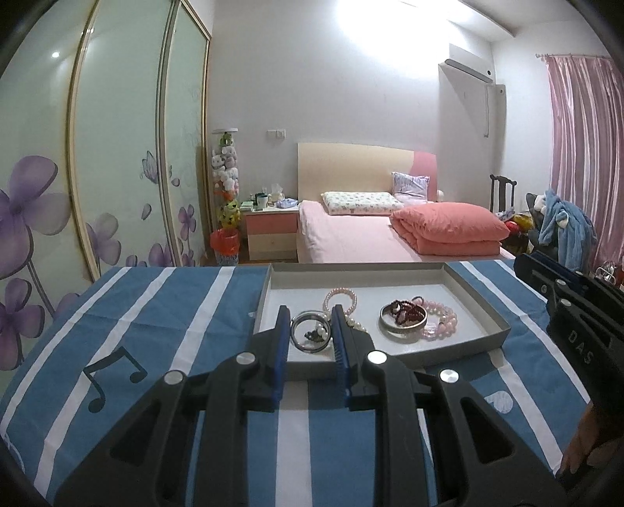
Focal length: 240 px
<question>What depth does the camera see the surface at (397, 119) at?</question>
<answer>Seen from the camera, the surface at (397, 119) lies at a depth of 6.7 feet.</answer>
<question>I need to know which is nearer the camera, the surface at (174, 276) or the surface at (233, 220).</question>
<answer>Between the surface at (174, 276) and the surface at (233, 220), the one closer to the camera is the surface at (174, 276).</answer>
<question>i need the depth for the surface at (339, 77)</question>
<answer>The estimated depth of the surface at (339, 77) from the camera is 6.0 feet.</answer>
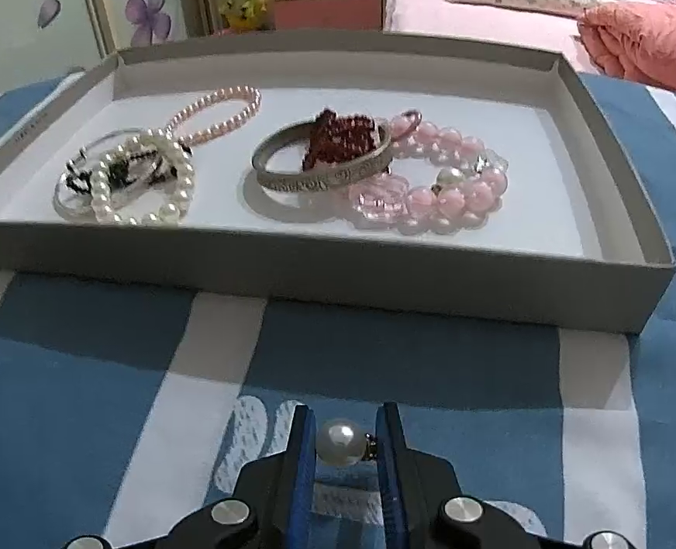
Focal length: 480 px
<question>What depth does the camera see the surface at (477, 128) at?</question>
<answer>Seen from the camera, the surface at (477, 128) lies at a depth of 0.8 feet.</answer>
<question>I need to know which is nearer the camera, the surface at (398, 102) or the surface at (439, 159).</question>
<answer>Between the surface at (398, 102) and the surface at (439, 159), the one closer to the camera is the surface at (439, 159).</answer>
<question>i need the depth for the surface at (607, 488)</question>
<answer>The estimated depth of the surface at (607, 488) from the camera is 0.4 feet.</answer>
